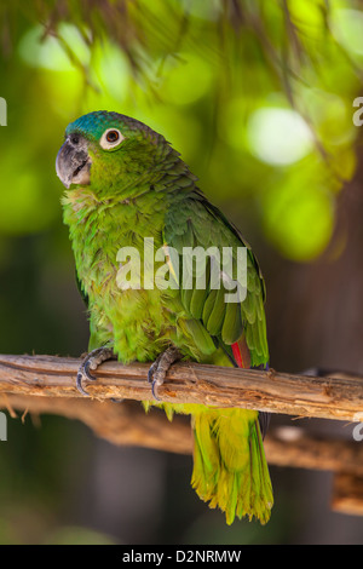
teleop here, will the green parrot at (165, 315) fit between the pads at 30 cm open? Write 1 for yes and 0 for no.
1
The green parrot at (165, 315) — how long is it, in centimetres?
About 33.0 cm.
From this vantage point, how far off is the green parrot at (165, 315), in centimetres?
I'd say 64.3 cm.
